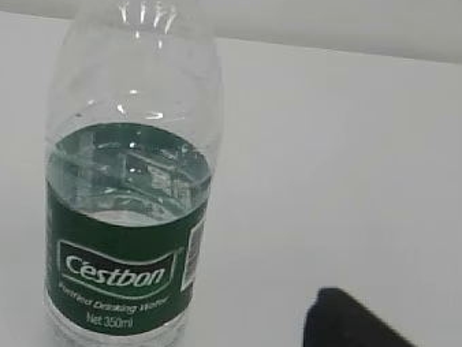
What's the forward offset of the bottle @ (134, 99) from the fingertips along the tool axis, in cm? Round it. That'd be 10 cm.
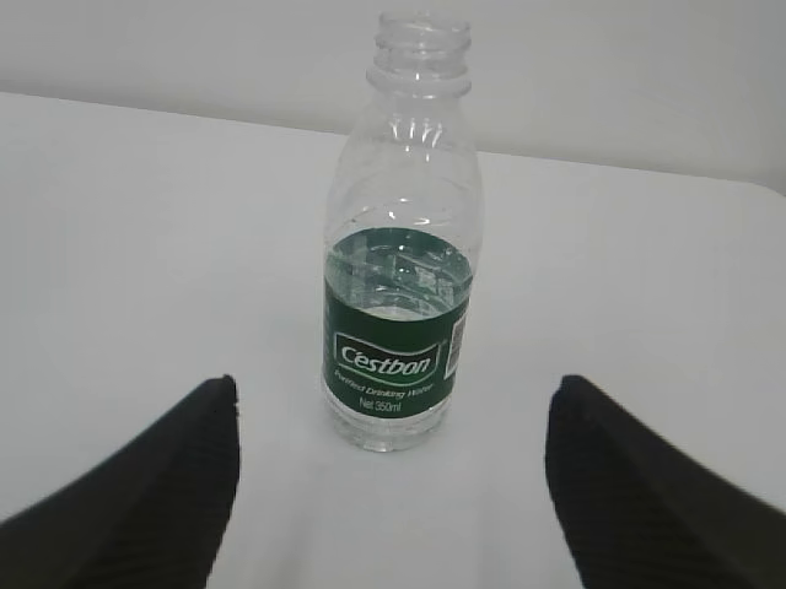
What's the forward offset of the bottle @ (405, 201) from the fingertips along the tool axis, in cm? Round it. That'd be 10 cm.
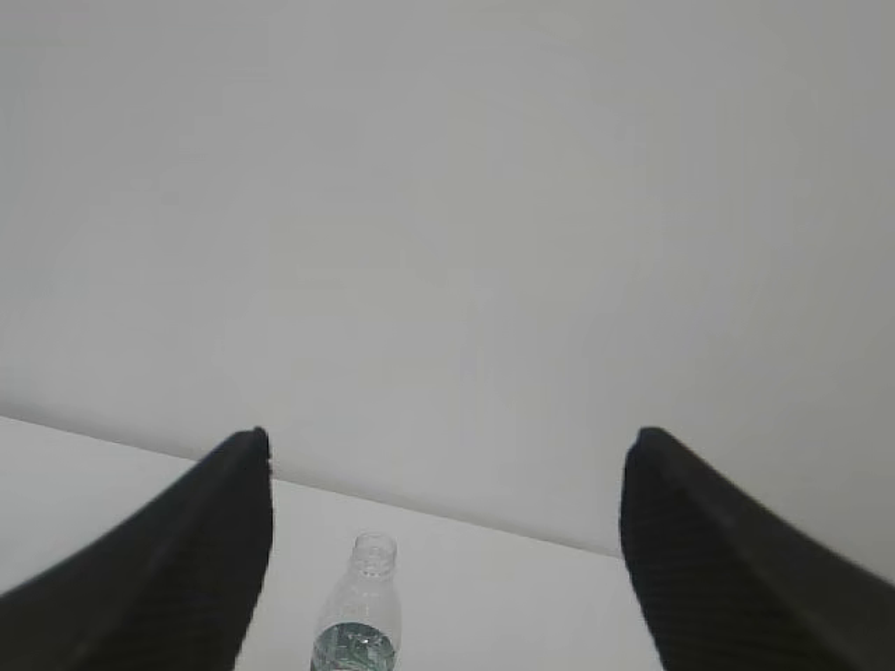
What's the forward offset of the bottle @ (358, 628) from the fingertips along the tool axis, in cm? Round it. That'd be 23 cm.
